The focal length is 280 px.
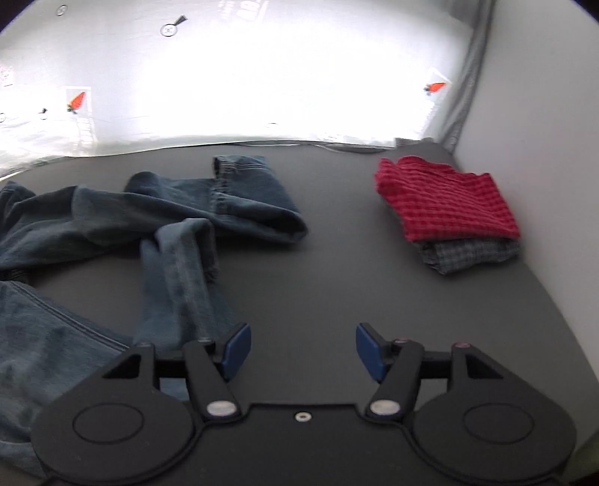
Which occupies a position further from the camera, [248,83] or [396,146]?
[396,146]

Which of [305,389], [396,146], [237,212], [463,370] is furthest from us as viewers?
[396,146]

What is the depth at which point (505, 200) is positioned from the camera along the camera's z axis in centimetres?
48.8

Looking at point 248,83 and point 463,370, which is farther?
point 248,83

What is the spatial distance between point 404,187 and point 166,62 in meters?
0.48

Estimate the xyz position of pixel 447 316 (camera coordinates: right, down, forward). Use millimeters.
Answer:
(187, 77, 332)

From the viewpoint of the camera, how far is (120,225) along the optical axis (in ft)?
0.87

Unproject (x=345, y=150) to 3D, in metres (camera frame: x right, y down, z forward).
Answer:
(0.094, -0.264, 0.636)

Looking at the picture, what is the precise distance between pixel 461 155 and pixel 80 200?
80.4cm

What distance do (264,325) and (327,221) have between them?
0.21 meters

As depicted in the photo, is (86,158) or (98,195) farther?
(86,158)

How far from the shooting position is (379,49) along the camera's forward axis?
1.446 feet

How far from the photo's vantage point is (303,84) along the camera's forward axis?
0.48 metres

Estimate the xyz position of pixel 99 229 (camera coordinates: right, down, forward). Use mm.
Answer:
(-247, -35, 263)

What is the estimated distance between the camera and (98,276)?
0.27 metres

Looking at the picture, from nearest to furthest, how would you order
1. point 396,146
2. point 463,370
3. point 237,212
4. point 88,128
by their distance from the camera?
point 463,370, point 237,212, point 88,128, point 396,146

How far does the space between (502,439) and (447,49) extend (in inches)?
28.78

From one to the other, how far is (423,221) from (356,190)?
0.576ft

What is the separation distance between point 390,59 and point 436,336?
21.41 inches

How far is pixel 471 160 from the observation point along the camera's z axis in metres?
0.58

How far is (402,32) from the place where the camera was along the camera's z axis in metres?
0.41

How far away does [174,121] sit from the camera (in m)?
0.48

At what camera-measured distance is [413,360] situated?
0.08 meters
